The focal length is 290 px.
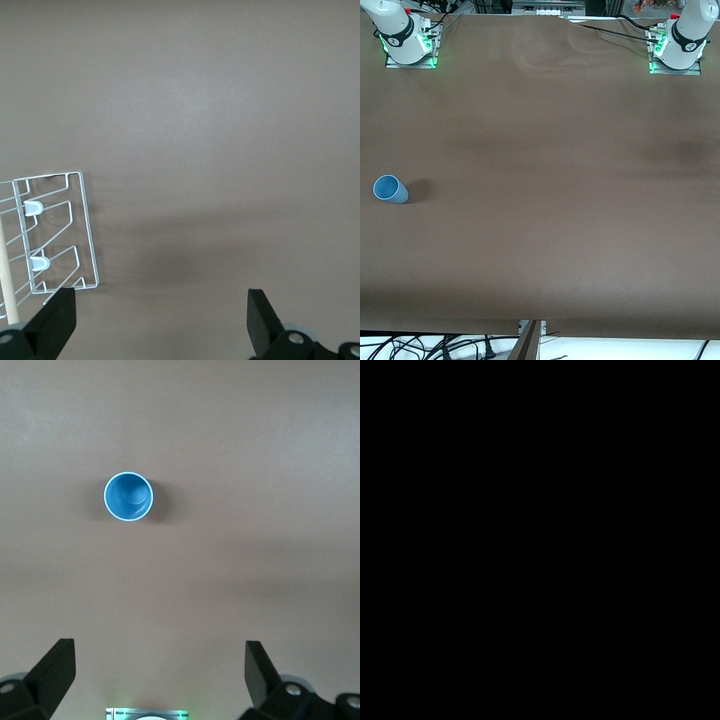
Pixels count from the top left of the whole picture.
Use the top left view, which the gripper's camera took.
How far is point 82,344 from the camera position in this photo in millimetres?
585

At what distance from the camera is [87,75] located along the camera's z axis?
533mm

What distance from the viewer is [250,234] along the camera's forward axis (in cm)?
55.1

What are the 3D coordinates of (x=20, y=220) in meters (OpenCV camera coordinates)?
(-0.308, 0.079, 0.559)

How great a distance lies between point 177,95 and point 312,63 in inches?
9.78

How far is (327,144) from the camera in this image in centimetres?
53.1

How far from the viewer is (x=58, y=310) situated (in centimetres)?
13.0

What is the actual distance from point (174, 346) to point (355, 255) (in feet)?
1.303

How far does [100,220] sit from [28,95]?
0.881 ft

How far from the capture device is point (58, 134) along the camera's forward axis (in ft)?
1.787

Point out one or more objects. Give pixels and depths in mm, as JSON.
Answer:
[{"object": "bases", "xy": [40, 263], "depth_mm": 415}]

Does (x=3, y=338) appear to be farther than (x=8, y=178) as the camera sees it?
No

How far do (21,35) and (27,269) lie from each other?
0.444 m

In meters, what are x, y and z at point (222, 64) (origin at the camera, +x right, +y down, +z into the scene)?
(0.076, -0.207, 0.523)

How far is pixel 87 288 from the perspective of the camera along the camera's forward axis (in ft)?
1.858

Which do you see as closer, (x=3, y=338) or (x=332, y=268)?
(x=3, y=338)

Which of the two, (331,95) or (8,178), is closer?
(331,95)

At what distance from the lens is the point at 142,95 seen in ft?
1.749
